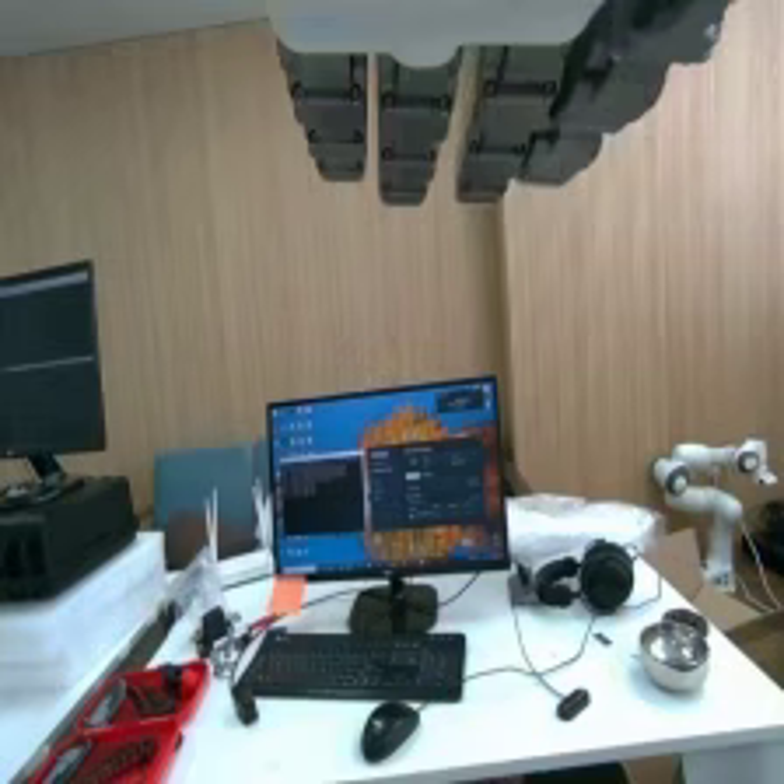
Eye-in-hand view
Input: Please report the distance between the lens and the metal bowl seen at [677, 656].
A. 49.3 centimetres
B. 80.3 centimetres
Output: B
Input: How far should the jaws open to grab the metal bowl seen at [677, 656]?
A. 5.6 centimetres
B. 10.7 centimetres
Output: B
